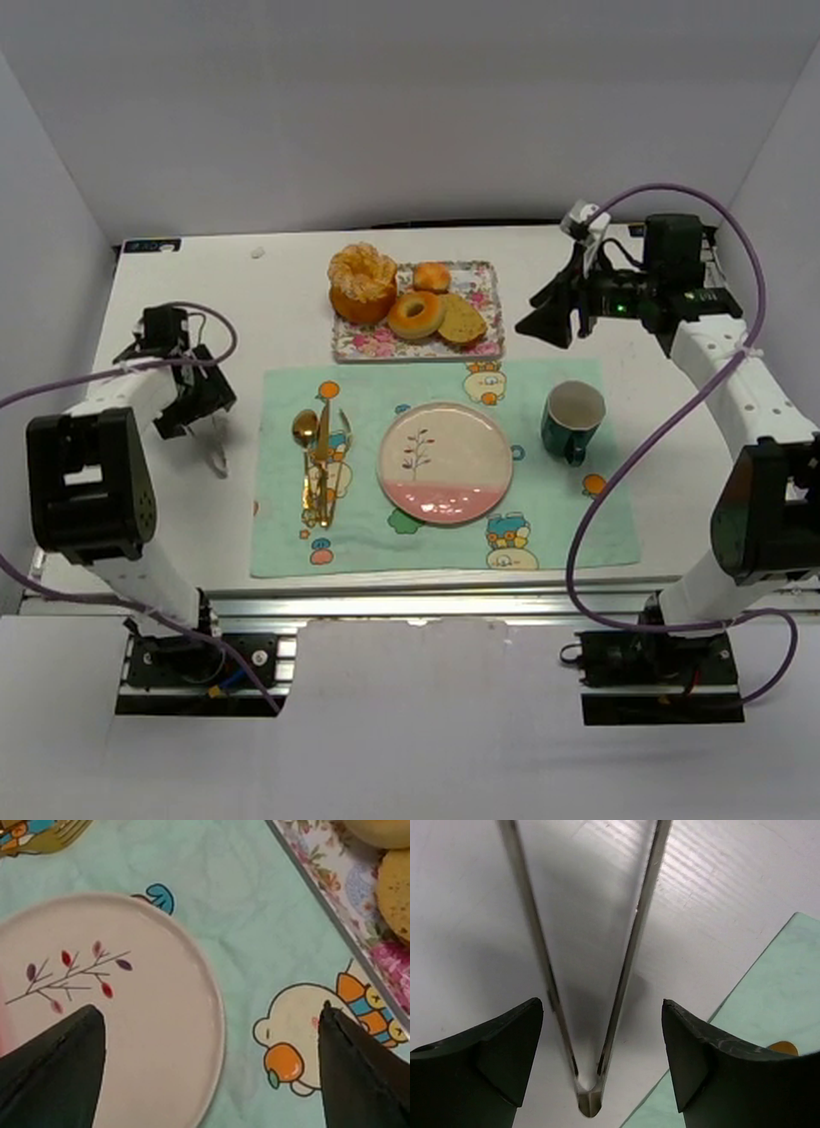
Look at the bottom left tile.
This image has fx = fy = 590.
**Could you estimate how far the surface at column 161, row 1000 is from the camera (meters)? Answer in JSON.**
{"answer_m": 0.393}

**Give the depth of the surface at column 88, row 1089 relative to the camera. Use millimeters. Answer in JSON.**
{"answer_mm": 136}

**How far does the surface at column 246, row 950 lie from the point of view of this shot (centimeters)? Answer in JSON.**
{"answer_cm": 39.6}

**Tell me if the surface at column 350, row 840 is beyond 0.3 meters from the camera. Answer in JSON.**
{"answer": true}

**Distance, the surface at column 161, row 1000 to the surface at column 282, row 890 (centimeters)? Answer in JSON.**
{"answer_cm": 11.1}

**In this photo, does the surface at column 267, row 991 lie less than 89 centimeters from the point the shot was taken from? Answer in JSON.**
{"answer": true}

